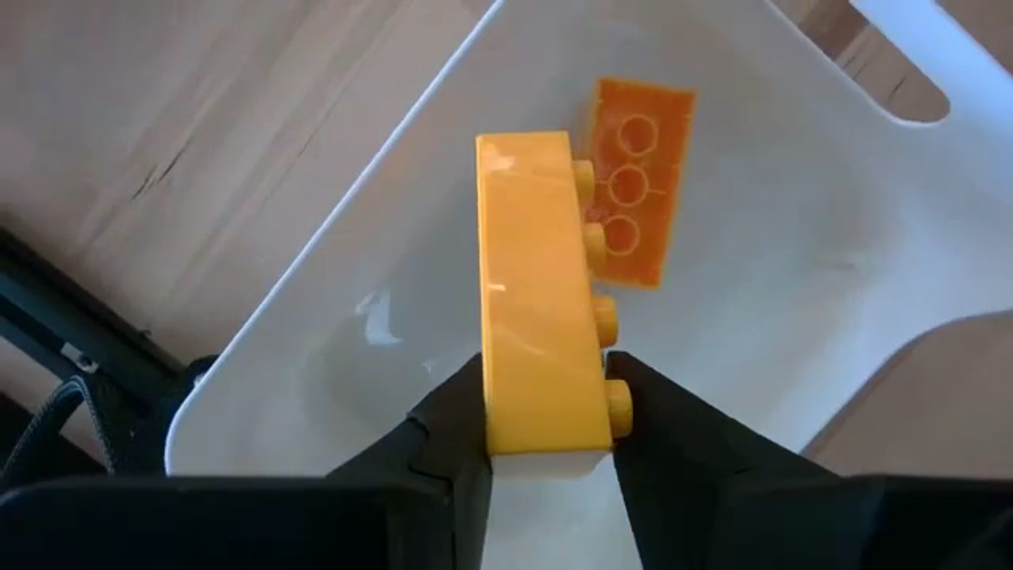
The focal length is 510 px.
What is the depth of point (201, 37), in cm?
18.3
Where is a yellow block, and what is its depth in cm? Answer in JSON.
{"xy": [550, 325], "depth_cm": 8.6}
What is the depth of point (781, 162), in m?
0.190
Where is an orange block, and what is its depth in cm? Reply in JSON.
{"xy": [641, 117], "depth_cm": 16.2}
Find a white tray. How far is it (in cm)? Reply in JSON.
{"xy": [842, 239], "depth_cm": 19.2}
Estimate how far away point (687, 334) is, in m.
0.199
